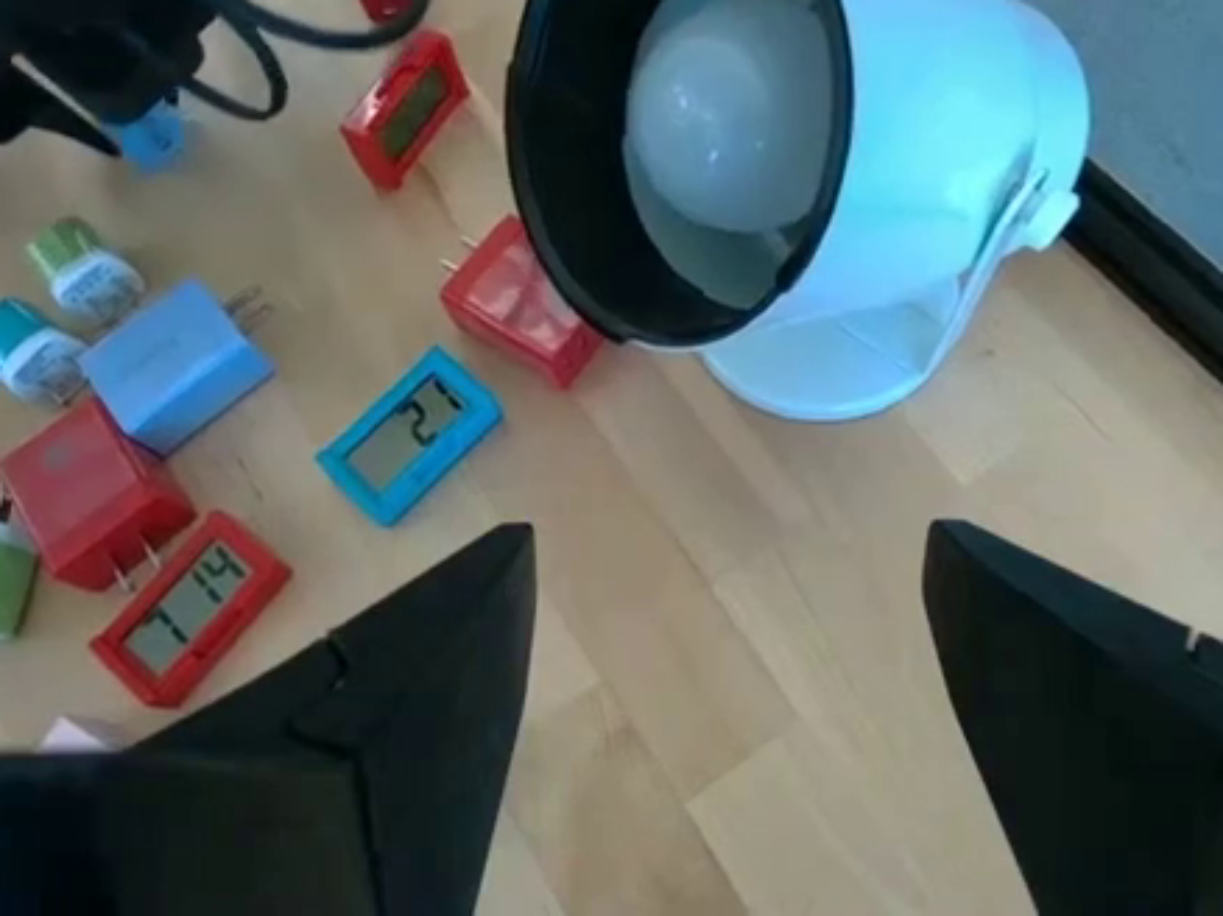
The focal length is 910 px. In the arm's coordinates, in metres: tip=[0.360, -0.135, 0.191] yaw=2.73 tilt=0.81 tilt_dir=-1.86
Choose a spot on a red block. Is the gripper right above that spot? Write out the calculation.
Red block: pixel (104, 506)
Where the gripper would land: (765, 740)
Offset right in the picture: about -0.232 m
Offset up in the picture: about 0.077 m
Picture right, in the arm's axes = (cos(yaw), sin(yaw)) = (cos(2.73), sin(2.73)) = (-0.916, 0.400)
Picture up, in the arm's axes = (-sin(yaw), cos(yaw)) = (-0.400, -0.916)
Move = offset right * picture right + offset up * picture up = -0.232 * (-0.916, 0.400) + 0.077 * (-0.400, -0.916) = (0.182, -0.163) m
New position = tip + move = (0.360, -0.135) + (0.182, -0.163) = (0.542, -0.298) m
Length of the move = sqrt(0.182^2 + (-0.163)^2) = 0.244 m
Lined up (within 0.02 m)? 0.244 >= 0.02, so no
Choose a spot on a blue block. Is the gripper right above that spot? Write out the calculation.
Blue block: pixel (171, 370)
Where the gripper would land: (765, 740)
Offset right in the picture: about -0.219 m
Offset up in the picture: about 0.131 m
Picture right, in the arm's axes = (cos(yaw), sin(yaw)) = (cos(2.73), sin(2.73)) = (-0.916, 0.400)
Picture up, in the arm's axes = (-sin(yaw), cos(yaw)) = (-0.400, -0.916)
Move = offset right * picture right + offset up * picture up = -0.219 * (-0.916, 0.400) + 0.131 * (-0.400, -0.916) = (0.148, -0.208) m
New position = tip + move = (0.360, -0.135) + (0.148, -0.208) = (0.508, -0.343) m
Length of the move = sqrt(0.148^2 + (-0.208)^2) = 0.255 m
Lined up (within 0.02 m)? 0.255 >= 0.02, so no
